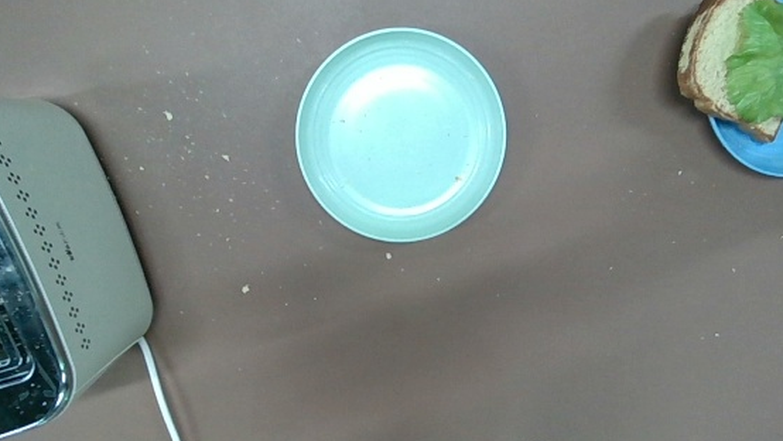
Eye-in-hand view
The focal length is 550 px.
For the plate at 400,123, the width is 19.8cm.
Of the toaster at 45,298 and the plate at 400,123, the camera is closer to the toaster.
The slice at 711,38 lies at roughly 47.9cm from the camera.
